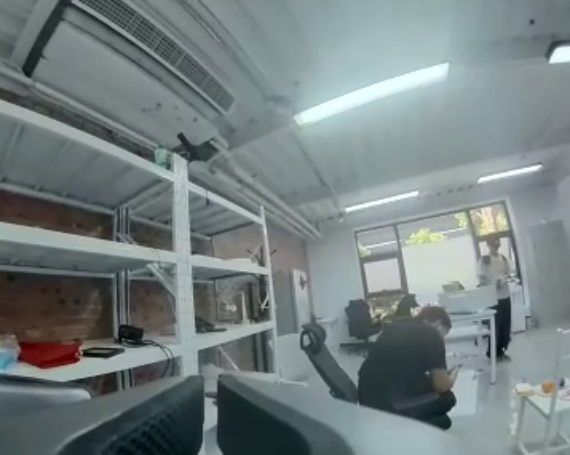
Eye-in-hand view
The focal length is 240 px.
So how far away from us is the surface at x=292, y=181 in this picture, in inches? approximately 149.8 in
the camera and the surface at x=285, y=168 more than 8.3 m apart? no
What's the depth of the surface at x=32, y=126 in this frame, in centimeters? approximately 51.7 cm
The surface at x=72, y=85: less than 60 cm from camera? no
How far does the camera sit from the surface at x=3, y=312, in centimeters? approximately 60.3 cm
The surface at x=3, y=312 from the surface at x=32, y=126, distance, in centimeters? approximately 92.2 cm
